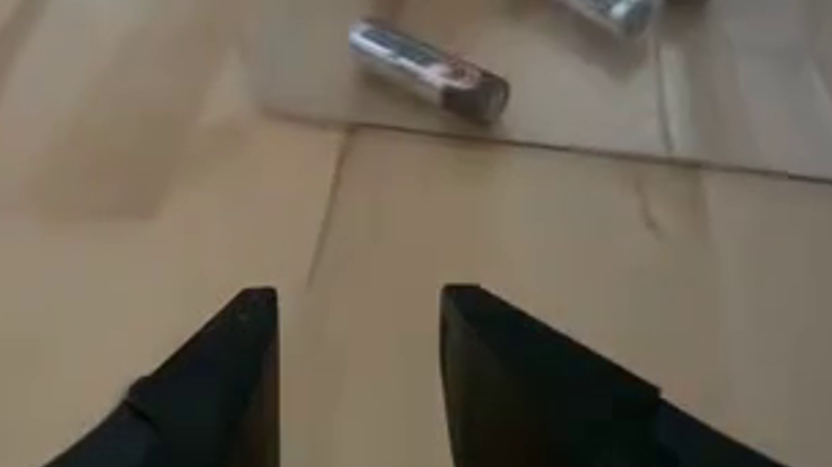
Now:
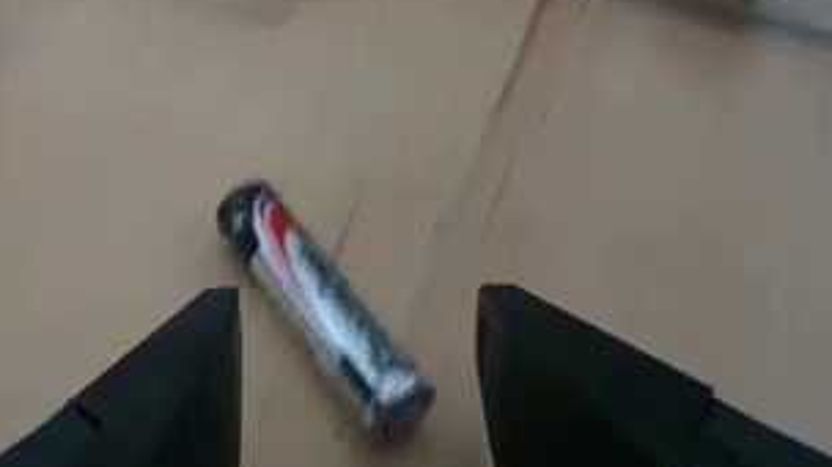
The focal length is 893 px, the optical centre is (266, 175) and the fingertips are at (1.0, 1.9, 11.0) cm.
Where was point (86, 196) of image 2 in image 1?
[32, 404]
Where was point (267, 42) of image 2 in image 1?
[144, 234]
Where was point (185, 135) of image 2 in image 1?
[94, 333]
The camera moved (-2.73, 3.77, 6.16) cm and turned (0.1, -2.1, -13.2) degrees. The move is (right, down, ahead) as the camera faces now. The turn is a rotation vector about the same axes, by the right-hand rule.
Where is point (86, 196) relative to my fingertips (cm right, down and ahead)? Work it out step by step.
Match in image 1: (32, 404)
Lens distortion: small
Corrected for the turn = (32, 404) rotated by (-0.1, 2.1, 13.2) degrees = (21, 348)
Parallax in y = 348 − 196 = 152 px
Pixels from centre = 348 − 175 = 173 px
Depth = (focal length × move down − pixels from centre × move ahead) / parallax = (893 × 3.77 − 173 × 6.16) / 152 = (3366.61 − 1065.68) / 152 = 2300.93 / 152 = 15.1 cm
Right of the camera = (x − centre x) × depth / focal length = (86 − 266) × 15.1 / 893 = -3.0 cm
Down from the camera = (y − centre y) × depth / focal length = (196 − 175) × 15.1 / 893 = 0.4 cm
Offset = (right, down, depth) − fingertips = (-3.0, 0.4, 15.1) − (1.0, 1.9, 11.0) = (-4.0, -1.5, 4.1) cm
Would the fingertips close on that exact spot? no
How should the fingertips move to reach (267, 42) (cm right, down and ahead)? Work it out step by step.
Match in image 1: (144, 234)
Lens distortion: small
Corrected for the turn = (144, 234) rotated by (-0.1, 2.1, 13.2) degrees = (167, 210)
Parallax in y = 210 − 42 = 168 px
Pixels from centre = 210 − 175 = 35 px
Depth = (focal length × move down − pixels from centre × move ahead) / parallax = (893 × 3.77 − 35 × 6.16) / 168 = (3366.61 − 215.6) / 168 = 3151.01 / 168 = 18.8 cm
Right of the camera = (x − centre x) × depth / focal length = (267 − 266) × 18.8 / 893 = 0.0 cm
Down from the camera = (y − centre y) × depth / focal length = (42 − 175) × 18.8 / 893 = -2.8 cm
Offset = (right, down, depth) − fingertips = (0.0, -2.8, 18.8) − (1.0, 1.9, 11.0) = (-1.0, -4.7, 7.8) cm
Would the fingertips close on that exact spot? no
